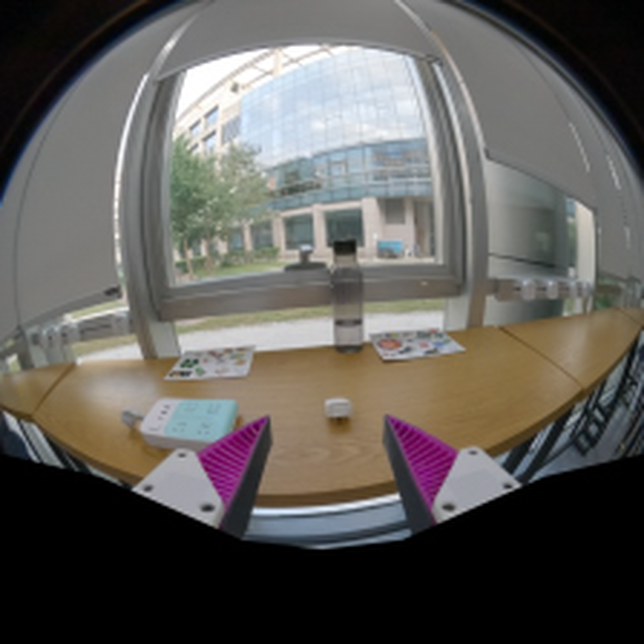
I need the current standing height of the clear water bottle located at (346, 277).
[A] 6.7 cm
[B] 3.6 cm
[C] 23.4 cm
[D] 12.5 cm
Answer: [C]
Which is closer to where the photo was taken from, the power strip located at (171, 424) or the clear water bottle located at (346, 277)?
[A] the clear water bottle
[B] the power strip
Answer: [B]
